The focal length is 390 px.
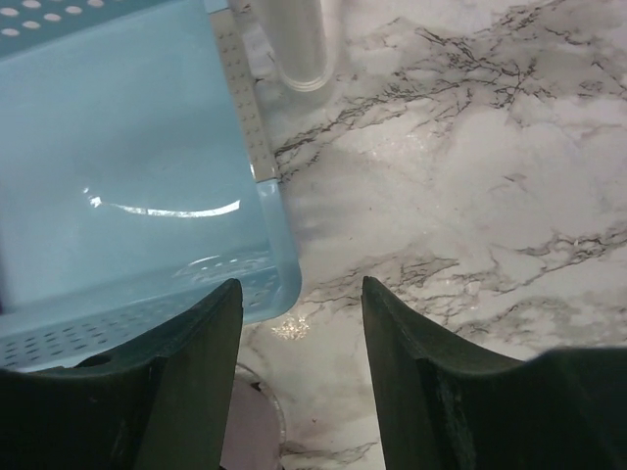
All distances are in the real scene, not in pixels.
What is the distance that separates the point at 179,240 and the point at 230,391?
17.1 centimetres

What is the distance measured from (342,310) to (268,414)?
89 mm

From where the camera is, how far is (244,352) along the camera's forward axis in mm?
282

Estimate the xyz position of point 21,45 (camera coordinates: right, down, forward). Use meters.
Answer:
(-0.201, -0.131, 0.258)

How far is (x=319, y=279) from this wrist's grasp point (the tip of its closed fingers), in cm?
12.3

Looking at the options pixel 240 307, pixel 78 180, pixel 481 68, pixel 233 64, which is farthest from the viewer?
pixel 78 180

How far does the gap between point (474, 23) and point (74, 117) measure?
27.7 centimetres

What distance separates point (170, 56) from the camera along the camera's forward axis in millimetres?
256

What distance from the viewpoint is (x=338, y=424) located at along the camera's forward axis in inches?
11.19

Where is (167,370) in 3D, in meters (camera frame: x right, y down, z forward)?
(-0.029, 0.025, 0.073)

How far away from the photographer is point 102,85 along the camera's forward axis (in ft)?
0.86

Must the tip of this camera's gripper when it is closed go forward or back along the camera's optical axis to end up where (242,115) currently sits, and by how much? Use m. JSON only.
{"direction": "forward", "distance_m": 0.029}

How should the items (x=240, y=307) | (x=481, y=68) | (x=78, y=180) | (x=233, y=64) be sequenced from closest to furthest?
(x=240, y=307), (x=233, y=64), (x=481, y=68), (x=78, y=180)

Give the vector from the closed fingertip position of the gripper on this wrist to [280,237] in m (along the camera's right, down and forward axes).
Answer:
(-0.011, -0.020, 0.033)

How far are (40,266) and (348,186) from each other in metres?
0.23

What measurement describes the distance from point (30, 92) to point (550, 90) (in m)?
0.35

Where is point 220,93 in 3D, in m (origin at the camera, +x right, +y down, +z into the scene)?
(-0.064, -0.097, 0.257)

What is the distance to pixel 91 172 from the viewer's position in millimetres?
270

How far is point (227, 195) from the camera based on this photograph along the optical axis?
0.27 metres

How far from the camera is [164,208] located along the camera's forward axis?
27.0 cm

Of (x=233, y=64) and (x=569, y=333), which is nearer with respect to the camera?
(x=233, y=64)

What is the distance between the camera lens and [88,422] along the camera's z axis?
5.3cm

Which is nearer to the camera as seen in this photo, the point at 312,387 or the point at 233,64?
the point at 233,64

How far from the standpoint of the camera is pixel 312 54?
0.18 meters

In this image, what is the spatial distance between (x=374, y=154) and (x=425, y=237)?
0.218 ft

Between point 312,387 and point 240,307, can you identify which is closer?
point 240,307

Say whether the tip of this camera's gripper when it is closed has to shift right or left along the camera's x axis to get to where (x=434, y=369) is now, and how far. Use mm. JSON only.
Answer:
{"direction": "right", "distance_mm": 25}
